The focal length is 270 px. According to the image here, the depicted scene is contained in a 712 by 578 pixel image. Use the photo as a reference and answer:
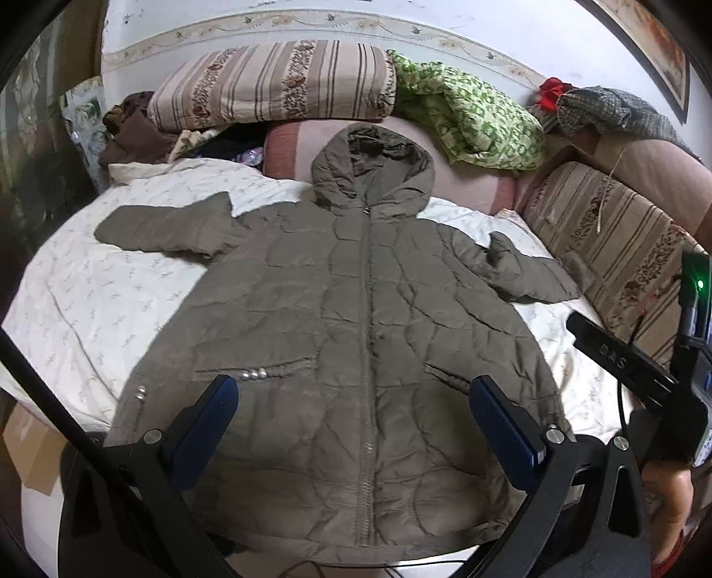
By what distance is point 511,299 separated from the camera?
0.438 metres

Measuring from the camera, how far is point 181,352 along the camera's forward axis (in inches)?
10.31

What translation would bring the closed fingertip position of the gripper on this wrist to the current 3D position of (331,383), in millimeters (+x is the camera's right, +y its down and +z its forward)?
(-23, 53, 139)

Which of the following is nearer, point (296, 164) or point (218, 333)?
point (218, 333)

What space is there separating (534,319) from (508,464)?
473 millimetres

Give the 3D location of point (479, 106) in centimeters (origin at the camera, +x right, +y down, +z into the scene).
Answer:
(33.4, -51.2, 54.3)

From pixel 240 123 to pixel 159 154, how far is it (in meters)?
0.272

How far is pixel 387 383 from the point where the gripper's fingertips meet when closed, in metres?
0.159

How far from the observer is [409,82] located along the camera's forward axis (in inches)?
24.96

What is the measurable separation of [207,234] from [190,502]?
369 millimetres

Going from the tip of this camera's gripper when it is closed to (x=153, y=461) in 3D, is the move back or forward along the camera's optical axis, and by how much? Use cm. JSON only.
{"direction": "back", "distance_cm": 8.1}

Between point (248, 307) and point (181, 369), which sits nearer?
point (181, 369)

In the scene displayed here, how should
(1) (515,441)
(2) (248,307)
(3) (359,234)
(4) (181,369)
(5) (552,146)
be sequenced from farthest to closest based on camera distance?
1. (5) (552,146)
2. (3) (359,234)
3. (2) (248,307)
4. (4) (181,369)
5. (1) (515,441)

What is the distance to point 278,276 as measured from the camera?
0.383 m

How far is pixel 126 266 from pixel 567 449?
58.3 cm

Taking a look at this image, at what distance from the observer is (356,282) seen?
40.9 centimetres

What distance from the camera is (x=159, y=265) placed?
0.387 meters

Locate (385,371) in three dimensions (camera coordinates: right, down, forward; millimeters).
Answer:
(33, 80, 286)

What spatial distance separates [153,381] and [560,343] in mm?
611

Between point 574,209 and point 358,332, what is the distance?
753 mm

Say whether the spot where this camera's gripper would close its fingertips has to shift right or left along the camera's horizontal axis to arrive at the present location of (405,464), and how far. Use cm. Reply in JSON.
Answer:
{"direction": "right", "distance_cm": 4.8}

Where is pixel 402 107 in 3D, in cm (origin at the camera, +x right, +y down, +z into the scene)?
(16.6, -66.5, 78.3)

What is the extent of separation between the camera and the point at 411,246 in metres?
0.509

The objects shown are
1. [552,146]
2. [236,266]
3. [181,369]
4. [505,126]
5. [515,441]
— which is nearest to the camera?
[515,441]

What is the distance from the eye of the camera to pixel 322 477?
0.207 m

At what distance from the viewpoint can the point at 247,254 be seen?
0.408 metres

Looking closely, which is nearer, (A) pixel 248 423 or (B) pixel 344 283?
(A) pixel 248 423
